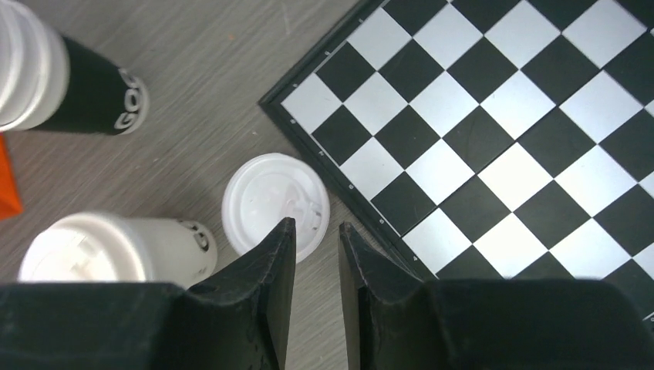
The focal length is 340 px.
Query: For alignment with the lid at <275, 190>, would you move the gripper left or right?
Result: left
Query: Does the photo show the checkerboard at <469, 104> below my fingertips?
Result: no
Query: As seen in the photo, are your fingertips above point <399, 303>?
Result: yes
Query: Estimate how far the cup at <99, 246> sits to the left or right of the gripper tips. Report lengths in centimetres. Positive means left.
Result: +12.6
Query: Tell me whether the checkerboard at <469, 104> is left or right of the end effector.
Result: right
